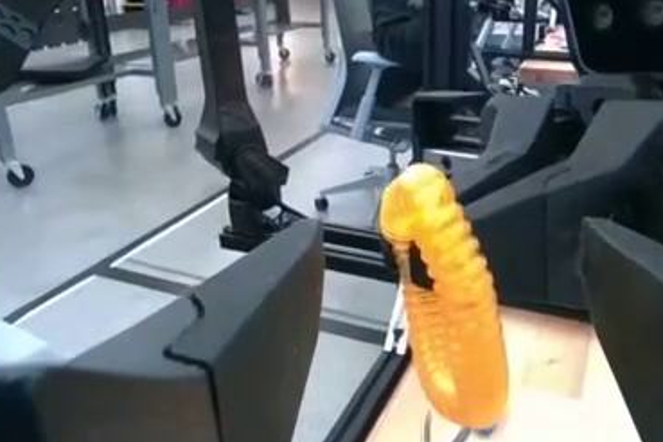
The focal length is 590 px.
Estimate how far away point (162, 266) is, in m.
2.247
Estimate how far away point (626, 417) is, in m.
0.447
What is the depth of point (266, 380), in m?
0.074
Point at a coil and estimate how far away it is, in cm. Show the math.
Location: (442, 297)
Opposite edges: (413, 164), (480, 429)
Apparent size = √((480 - 413)² + (429 - 164)²) = 273 px
Real size ≈ 5.8 cm
Depth = focal length · real size / apparent size = 590 · 5.8 / 273 = 12.5 cm
